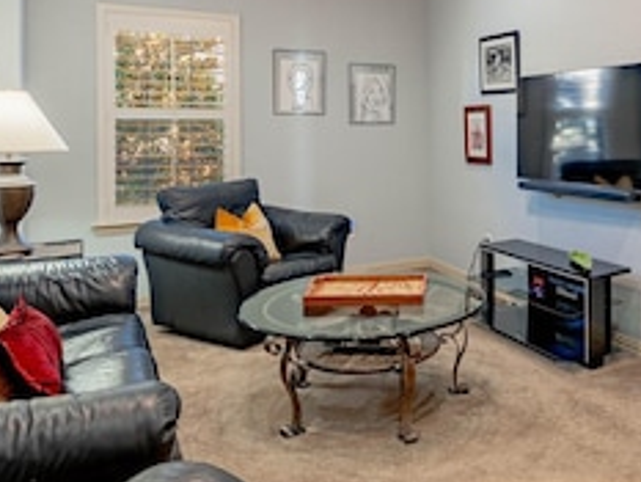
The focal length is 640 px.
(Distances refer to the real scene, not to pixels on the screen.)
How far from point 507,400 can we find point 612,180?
1324mm

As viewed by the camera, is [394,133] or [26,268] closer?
[26,268]

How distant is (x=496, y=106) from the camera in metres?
4.53

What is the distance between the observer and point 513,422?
279 centimetres

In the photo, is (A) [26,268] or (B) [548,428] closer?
(B) [548,428]

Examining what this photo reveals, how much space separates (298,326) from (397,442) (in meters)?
0.61

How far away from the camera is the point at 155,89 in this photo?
16.2ft

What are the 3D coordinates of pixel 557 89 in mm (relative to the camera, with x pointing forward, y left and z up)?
(3636, -1463, 928)

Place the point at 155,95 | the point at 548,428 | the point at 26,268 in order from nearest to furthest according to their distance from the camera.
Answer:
the point at 548,428
the point at 26,268
the point at 155,95

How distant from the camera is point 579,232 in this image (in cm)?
375

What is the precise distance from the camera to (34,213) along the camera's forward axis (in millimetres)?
4773

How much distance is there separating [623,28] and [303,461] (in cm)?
269

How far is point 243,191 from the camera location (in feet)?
15.2

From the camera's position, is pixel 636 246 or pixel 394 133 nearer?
pixel 636 246

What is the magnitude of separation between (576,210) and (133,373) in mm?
2622

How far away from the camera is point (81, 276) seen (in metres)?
3.18

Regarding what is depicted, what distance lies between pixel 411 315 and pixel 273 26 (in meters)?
3.13

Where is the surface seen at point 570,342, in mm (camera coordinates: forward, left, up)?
(3447, -1409, -553)

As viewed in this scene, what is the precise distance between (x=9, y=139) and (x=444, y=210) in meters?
3.21

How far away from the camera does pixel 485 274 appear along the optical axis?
13.2 ft

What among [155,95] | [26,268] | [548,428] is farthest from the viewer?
[155,95]

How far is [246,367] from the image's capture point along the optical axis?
12.0 ft

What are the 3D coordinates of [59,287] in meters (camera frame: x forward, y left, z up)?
(3.15, 1.05, -0.16)
